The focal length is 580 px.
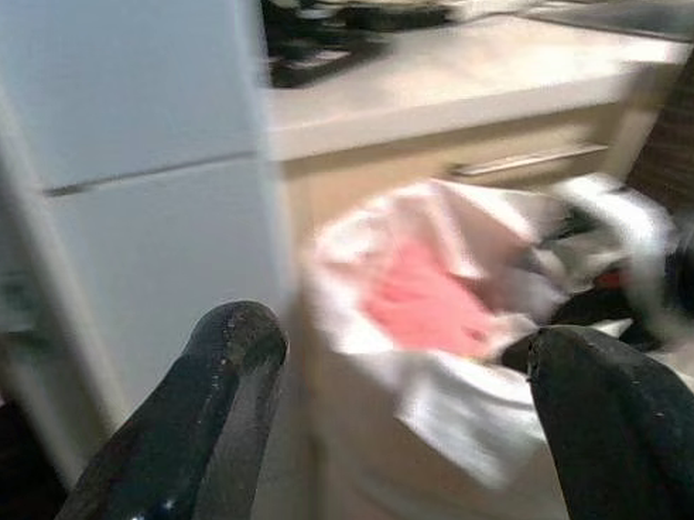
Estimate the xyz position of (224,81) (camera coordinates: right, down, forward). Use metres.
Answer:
(-0.067, -0.097, 0.317)

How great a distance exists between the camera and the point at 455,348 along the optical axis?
1.571ft

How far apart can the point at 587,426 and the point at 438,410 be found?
232mm

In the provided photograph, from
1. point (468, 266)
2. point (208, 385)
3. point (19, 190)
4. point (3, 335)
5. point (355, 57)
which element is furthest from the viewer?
point (355, 57)

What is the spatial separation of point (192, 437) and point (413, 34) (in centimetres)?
90.4

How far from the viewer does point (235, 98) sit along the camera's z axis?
32.4 centimetres

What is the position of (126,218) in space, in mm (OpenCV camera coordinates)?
(-127, -24, 333)

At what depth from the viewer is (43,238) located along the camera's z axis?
31.2 cm

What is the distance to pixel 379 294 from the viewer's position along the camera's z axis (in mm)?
527

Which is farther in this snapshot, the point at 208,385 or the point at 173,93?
the point at 173,93

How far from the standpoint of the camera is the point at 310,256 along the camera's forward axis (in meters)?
0.403

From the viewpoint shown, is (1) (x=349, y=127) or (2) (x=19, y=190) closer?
(2) (x=19, y=190)

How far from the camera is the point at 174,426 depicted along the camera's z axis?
0.210 ft

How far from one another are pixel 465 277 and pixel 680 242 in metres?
0.246

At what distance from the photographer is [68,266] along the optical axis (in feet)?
1.070

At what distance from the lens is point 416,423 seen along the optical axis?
315mm

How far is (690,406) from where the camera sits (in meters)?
0.069

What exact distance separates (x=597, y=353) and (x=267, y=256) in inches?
12.33

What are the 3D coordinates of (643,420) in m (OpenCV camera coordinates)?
(0.036, 0.019, 0.068)

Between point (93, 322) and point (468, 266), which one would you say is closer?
point (93, 322)

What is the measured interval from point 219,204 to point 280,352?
26.2 centimetres

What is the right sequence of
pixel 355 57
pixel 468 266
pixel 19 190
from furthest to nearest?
pixel 355 57 > pixel 468 266 > pixel 19 190

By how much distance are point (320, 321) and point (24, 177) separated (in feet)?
0.650
